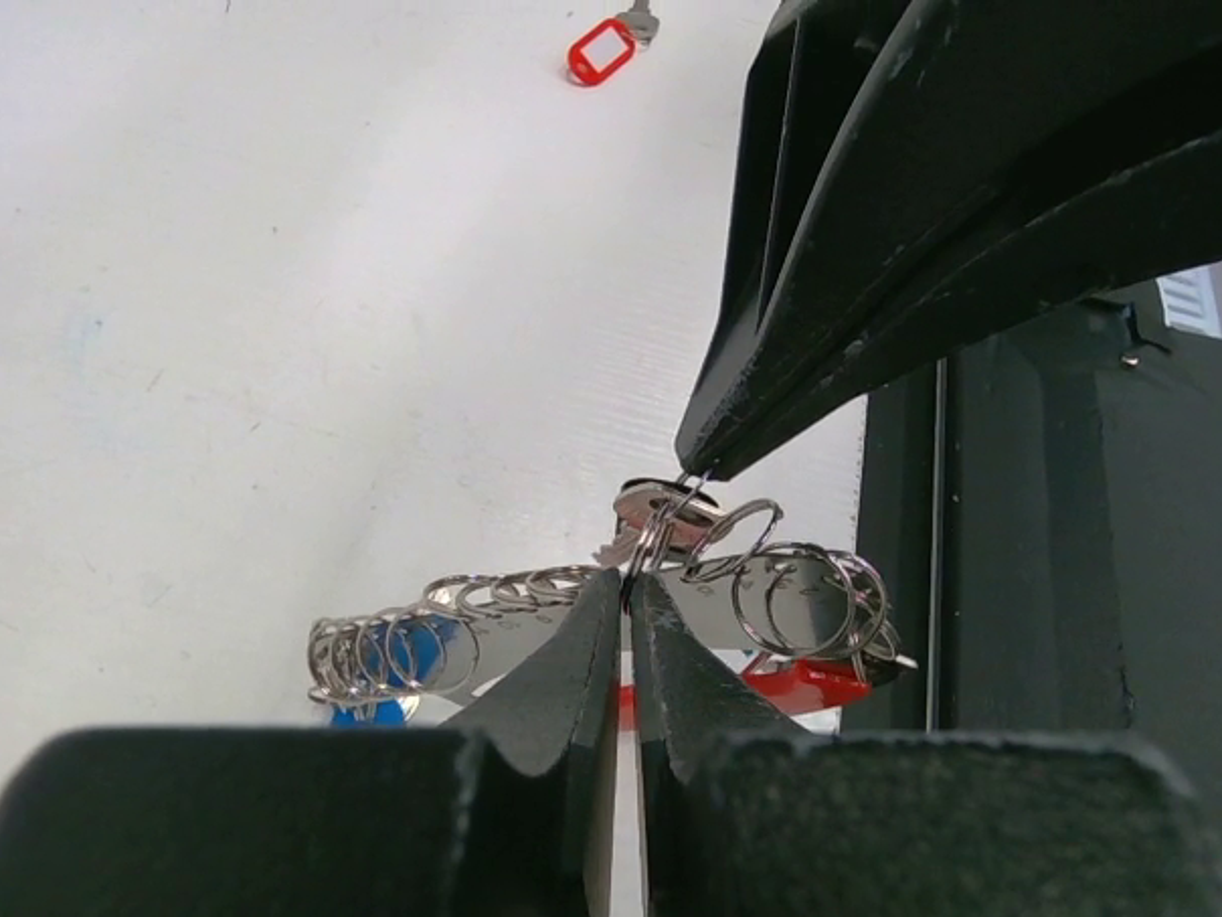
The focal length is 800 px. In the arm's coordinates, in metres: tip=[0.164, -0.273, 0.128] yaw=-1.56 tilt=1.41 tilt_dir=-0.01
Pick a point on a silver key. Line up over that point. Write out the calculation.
Silver key: at (644, 29)
Spot straight below the gripper: (583, 737)
Error right in the picture ≈ 0.019 m
Error up in the picture ≈ 0.373 m
Picture right, in the arm's axes = (cos(yaw), sin(yaw)) = (cos(-1.56), sin(-1.56)) = (0.011, -1.000)
Picture up, in the arm's axes = (-sin(yaw), cos(yaw)) = (1.000, 0.011)
Move = error right · picture right + error up · picture up = 0.019 · (0.011, -1.000) + 0.373 · (1.000, 0.011) = (0.373, -0.015) m
Goal = tip + move = (0.164, -0.273) + (0.373, -0.015) = (0.537, -0.288) m
Distance to move = √(0.373² + (-0.015)²) = 0.373 m
Lined up already (within 0.02 m)? 0.373 ≥ 0.02, so no
